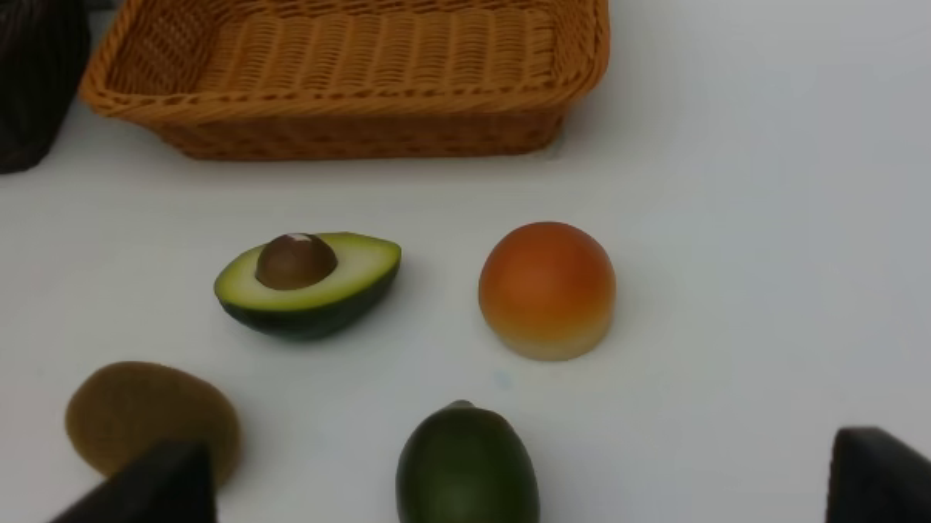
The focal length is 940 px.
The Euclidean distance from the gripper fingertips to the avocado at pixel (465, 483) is 9.5 inches.
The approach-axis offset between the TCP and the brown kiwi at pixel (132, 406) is 9.7 inches.
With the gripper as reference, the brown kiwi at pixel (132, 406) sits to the left.
